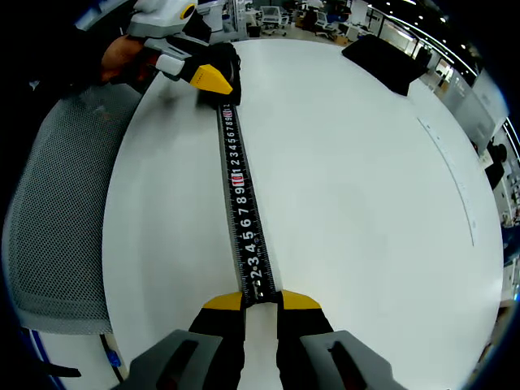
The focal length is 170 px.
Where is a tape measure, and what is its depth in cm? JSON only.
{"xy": [248, 241], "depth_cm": 11.9}
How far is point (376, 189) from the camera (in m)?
0.154
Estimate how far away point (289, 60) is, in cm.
27.5
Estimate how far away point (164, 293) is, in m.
0.123
